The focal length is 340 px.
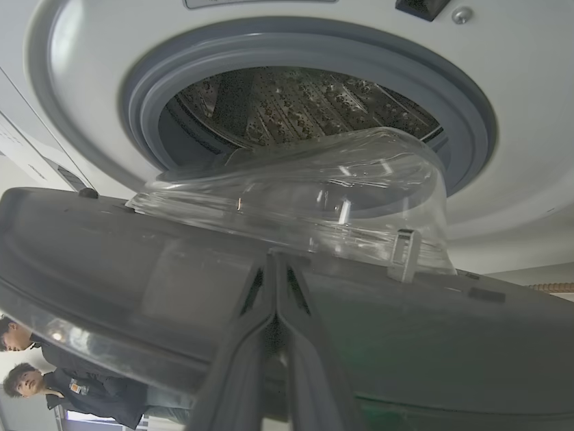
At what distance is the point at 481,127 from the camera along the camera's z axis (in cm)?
21.2

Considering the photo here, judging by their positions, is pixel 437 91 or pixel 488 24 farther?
pixel 437 91

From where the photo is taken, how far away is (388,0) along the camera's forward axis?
0.13 metres

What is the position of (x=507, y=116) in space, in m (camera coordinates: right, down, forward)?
(0.127, -0.057, 0.198)

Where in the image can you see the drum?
(292, 107)

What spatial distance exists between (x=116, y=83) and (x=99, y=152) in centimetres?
12.4

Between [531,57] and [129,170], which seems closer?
[531,57]

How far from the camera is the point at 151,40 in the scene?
16.9 centimetres

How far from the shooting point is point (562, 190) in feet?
0.89

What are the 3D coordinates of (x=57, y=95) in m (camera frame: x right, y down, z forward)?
(-0.166, -0.087, 0.228)

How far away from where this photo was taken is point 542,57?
14.9 cm

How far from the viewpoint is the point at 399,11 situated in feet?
0.45

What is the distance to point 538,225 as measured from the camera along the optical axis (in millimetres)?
346

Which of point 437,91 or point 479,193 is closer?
point 437,91

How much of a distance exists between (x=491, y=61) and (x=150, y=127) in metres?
0.22

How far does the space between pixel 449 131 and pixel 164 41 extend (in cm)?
17.8

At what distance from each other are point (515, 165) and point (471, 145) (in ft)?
0.16

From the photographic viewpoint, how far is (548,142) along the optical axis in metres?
0.21
